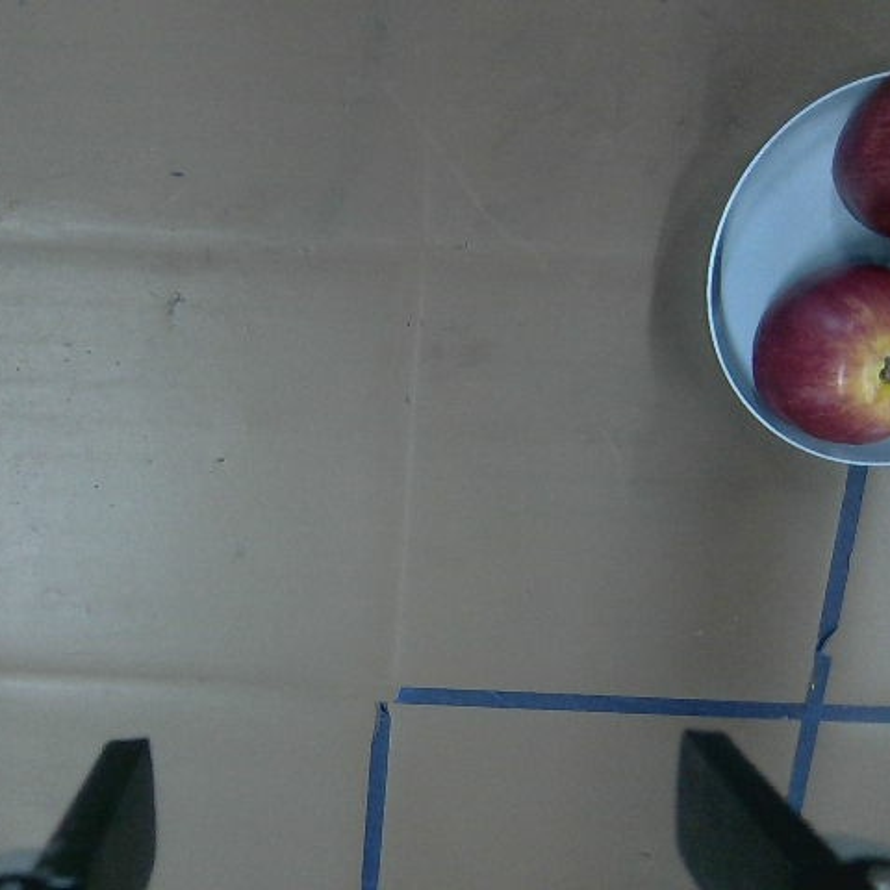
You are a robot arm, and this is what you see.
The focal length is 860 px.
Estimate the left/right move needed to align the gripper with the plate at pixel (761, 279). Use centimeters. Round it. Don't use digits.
Right eighteen centimetres

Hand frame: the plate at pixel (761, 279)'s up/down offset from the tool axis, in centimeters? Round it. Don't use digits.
Up eleven centimetres

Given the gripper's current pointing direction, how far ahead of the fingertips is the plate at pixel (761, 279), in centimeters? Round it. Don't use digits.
Twenty-seven centimetres

